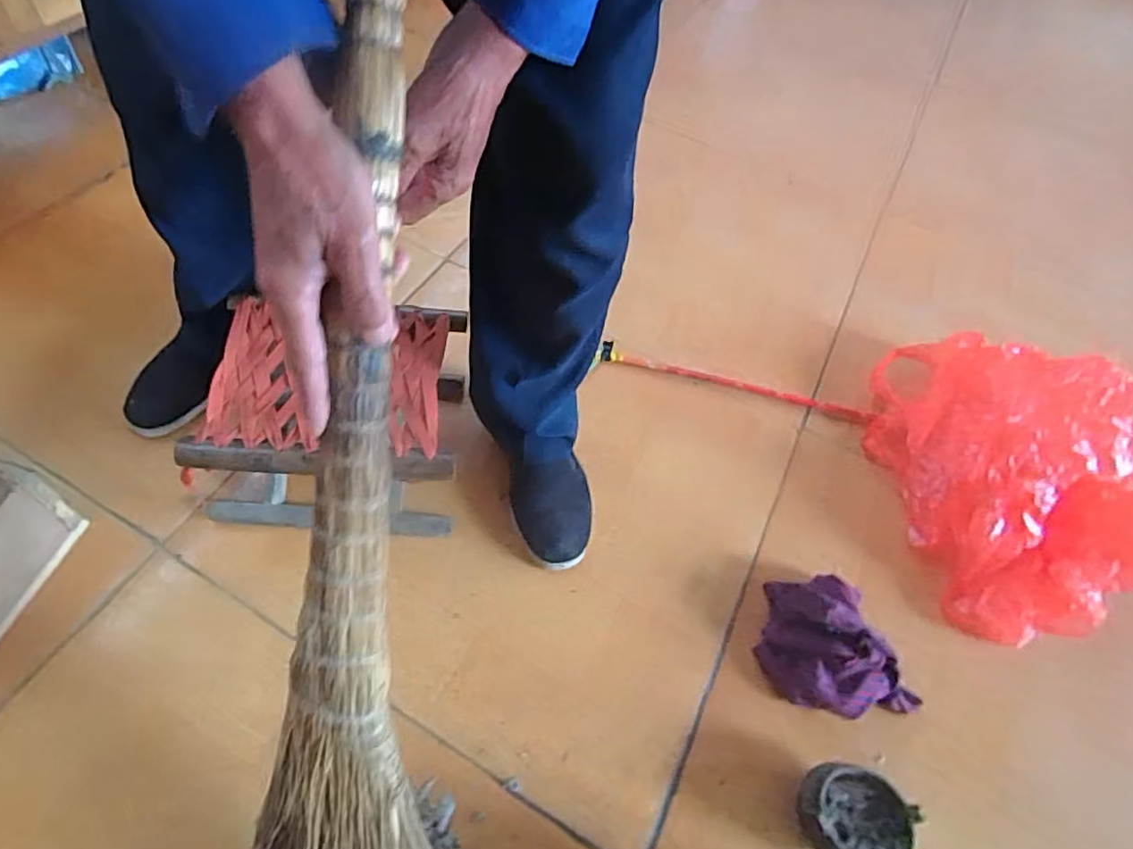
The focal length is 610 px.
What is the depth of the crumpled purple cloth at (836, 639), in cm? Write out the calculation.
Endpoints: (764, 585), (920, 706)
Physical span ≈ 21.6 cm
Apparent span = √((920 - 764)² + (706 - 585)²) = 197 px
Depth = focal length × physical span / apparent span = 610 × 21.6 / 197 = 66.9 cm
